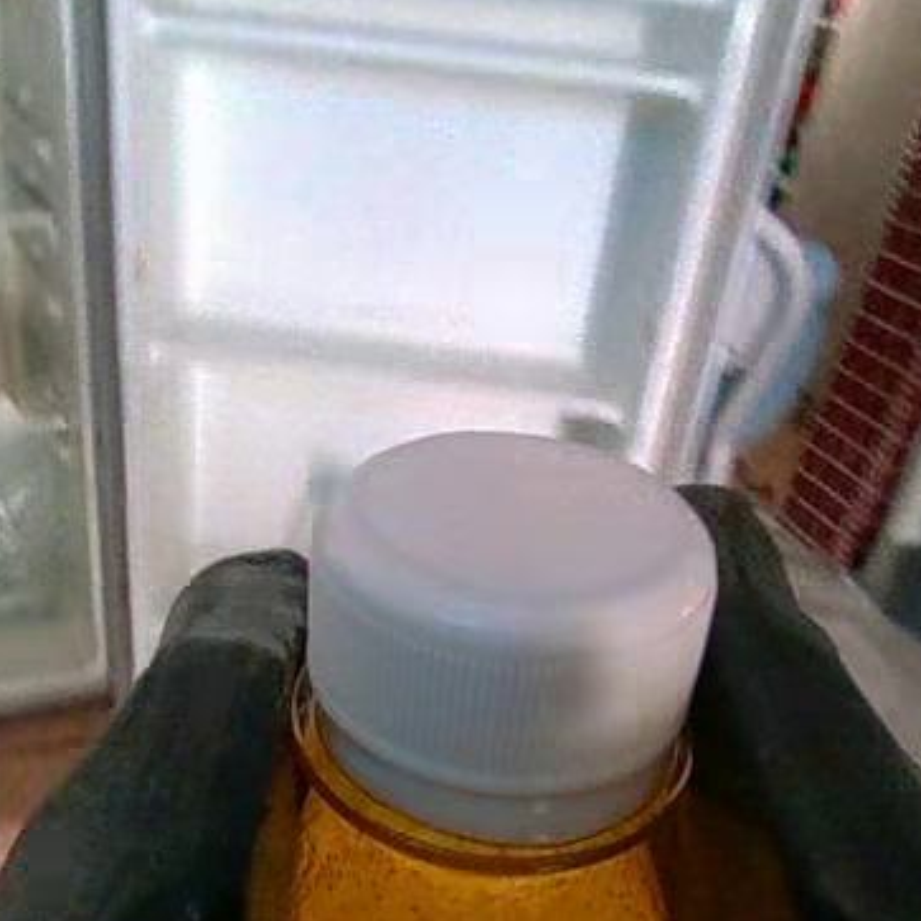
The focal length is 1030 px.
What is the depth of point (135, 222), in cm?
62.5
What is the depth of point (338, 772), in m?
0.07
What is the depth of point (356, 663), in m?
0.07
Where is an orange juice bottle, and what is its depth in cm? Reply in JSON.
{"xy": [513, 584], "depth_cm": 6.4}
